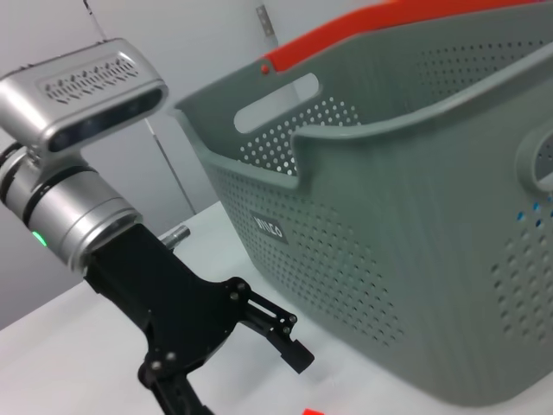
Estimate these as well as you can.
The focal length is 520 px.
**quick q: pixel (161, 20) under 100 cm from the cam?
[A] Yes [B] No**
A

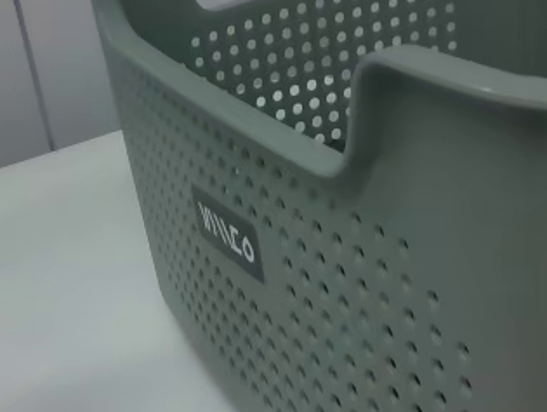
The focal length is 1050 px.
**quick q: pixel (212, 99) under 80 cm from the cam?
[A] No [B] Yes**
B

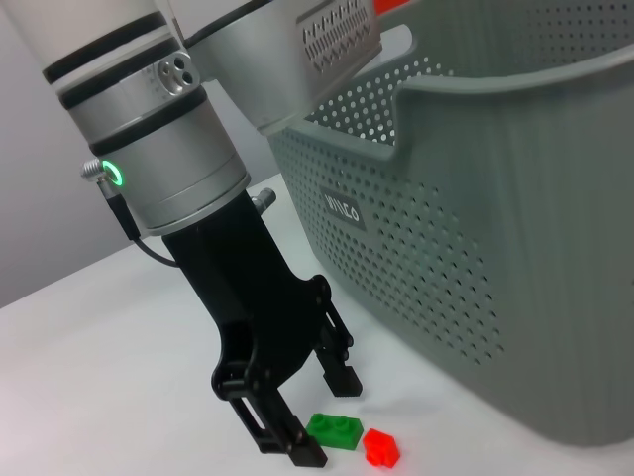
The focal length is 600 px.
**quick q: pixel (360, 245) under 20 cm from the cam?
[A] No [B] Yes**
A

